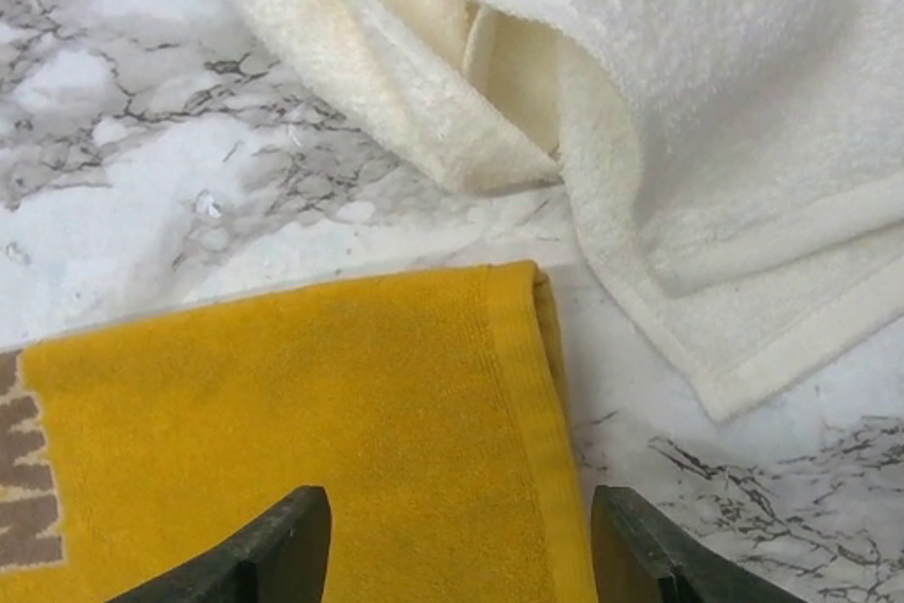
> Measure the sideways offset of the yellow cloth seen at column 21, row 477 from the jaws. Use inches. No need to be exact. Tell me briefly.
Estimate: 7in left.
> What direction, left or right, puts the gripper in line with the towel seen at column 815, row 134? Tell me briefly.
I'm going with right.
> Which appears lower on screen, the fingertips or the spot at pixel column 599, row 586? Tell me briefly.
In the photo, the spot at pixel column 599, row 586 appears lower than the fingertips.
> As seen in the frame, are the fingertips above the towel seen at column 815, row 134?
No.
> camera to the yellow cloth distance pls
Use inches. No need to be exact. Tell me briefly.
It's 11in away.
